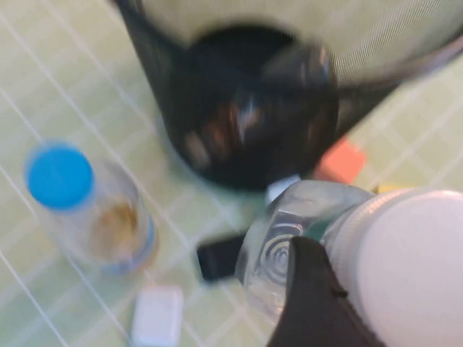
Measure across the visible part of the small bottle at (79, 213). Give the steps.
Real span ≈ 5.7 cm
Edges: (51, 234), (129, 178)
Span in the image = √((129 - 51)² + (234 - 178)²) = 96 px
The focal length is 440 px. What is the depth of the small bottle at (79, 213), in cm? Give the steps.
Depth = focal length · real span / span in the image = 440 · 5.7 / 96 = 26.1 cm
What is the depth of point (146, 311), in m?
0.392
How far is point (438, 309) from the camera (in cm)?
9.7
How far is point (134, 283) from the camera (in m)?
0.416
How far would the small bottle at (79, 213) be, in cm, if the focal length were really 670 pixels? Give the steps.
Depth = focal length · real span / span in the image = 670 · 5.7 / 96 = 39.8 cm
